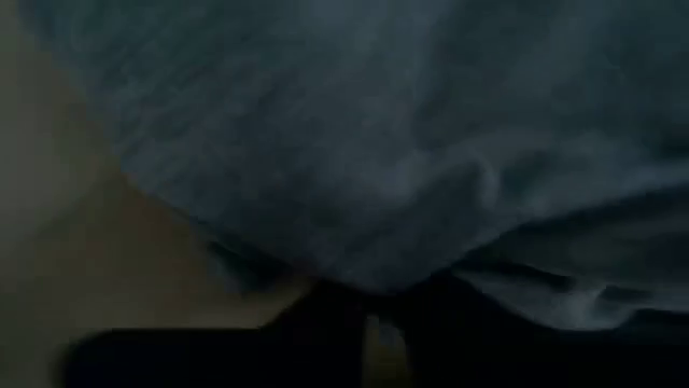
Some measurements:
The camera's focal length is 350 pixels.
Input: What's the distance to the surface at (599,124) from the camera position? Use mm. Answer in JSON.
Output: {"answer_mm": 121}
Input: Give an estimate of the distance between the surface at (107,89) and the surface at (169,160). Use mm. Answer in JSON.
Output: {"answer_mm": 18}
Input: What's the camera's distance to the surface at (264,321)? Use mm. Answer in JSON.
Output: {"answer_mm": 98}
